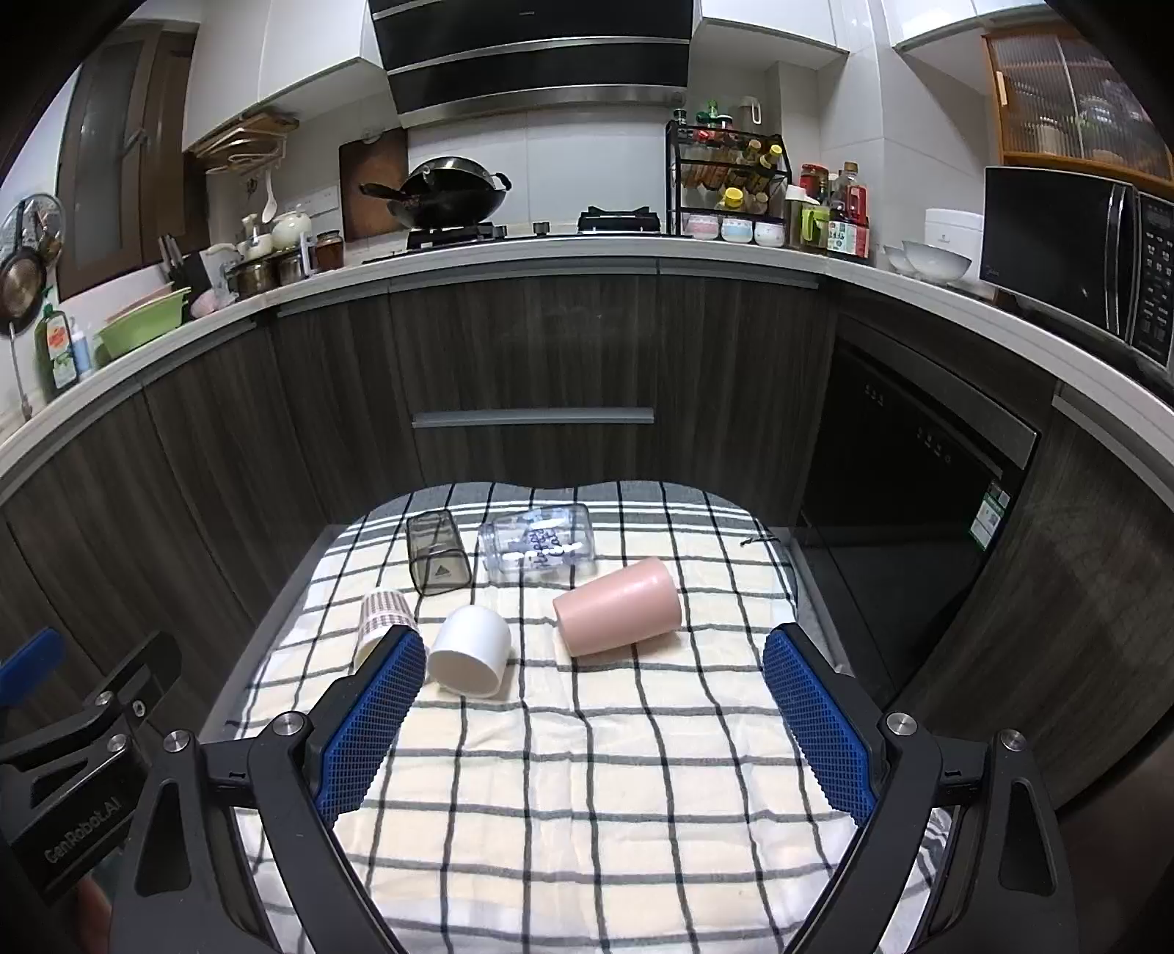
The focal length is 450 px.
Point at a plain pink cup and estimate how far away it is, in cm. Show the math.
Pixel: (633, 604)
Edges: (557, 625), (676, 589)
Span in the image = sqrt((676 - 557)**2 + (625 - 589)**2) = 124 px
Actual span ~ 10.9 cm
Depth = focal length * actual span / span in the image = 450 * 10.9 / 124 = 39.6 cm
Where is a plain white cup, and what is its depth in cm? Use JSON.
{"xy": [470, 650], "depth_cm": 34.1}
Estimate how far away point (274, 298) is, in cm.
81.6
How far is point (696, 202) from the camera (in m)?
1.146
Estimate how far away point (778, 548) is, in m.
0.528
